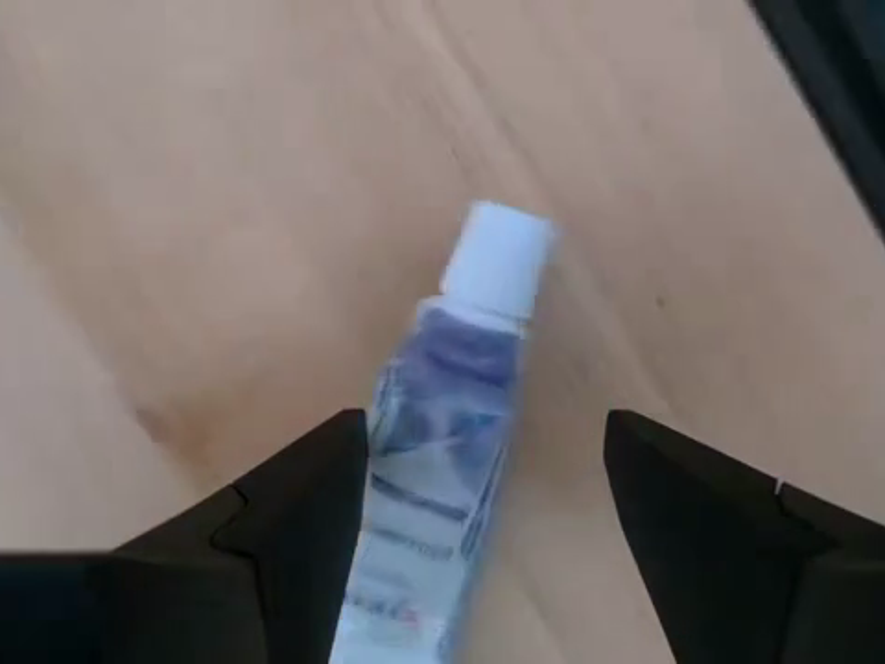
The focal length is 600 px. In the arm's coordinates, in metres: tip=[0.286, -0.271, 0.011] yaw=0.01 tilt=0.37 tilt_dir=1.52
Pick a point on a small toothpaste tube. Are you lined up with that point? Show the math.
Small toothpaste tube: pixel (436, 434)
Spot straight below the gripper: (491, 441)
Gap right in the picture ≈ -0.010 m
Gap up in the picture ≈ 0.001 m
Picture right, in the arm's axes = (cos(yaw), sin(yaw)) = (cos(0.01), sin(0.01)) = (1.000, 0.010)
Picture up, in the arm's axes = (-sin(yaw), cos(yaw)) = (-0.010, 1.000)
Move = gap right × picture right + gap up × picture up = -0.010 × (1.000, 0.010) + 0.001 × (-0.010, 1.000) = (-0.010, 0.001) m
Goal = tip + move = (0.286, -0.271) + (-0.010, 0.001) = (0.276, -0.270) m
Length of the move = √((-0.010)² + 0.001²) = 0.010 m
Lined up (within 0.02 m)? 0.010 < 0.02, so yes
